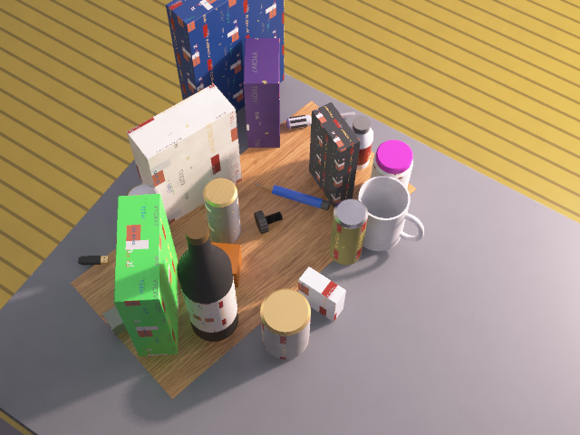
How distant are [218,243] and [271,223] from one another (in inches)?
4.16

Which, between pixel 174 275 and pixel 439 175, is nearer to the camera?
pixel 174 275

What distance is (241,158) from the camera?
1.427m

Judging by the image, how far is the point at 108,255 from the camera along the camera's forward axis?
1331 mm

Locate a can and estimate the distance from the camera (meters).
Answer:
[285,323], 1.156 meters

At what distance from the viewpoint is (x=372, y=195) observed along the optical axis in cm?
132.6

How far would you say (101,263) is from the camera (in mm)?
1319

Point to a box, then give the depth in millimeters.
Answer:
(333, 153), 1259 millimeters

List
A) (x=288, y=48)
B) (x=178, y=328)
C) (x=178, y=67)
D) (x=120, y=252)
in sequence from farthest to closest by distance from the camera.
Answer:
(x=288, y=48)
(x=178, y=67)
(x=178, y=328)
(x=120, y=252)

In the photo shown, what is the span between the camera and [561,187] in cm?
213.7

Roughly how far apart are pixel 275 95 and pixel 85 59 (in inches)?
47.88

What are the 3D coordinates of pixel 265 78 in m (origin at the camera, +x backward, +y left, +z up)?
(-1.285, 0.040, 0.223)

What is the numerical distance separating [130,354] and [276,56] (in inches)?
20.89

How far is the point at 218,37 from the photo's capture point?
4.209ft

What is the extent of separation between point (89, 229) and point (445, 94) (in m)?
1.273

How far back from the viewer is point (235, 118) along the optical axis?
124.2 centimetres

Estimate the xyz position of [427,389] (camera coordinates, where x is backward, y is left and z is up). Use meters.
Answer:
(-1.223, -0.209, -0.262)

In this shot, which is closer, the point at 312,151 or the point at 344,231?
the point at 344,231

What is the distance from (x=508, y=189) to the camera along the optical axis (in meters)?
1.398
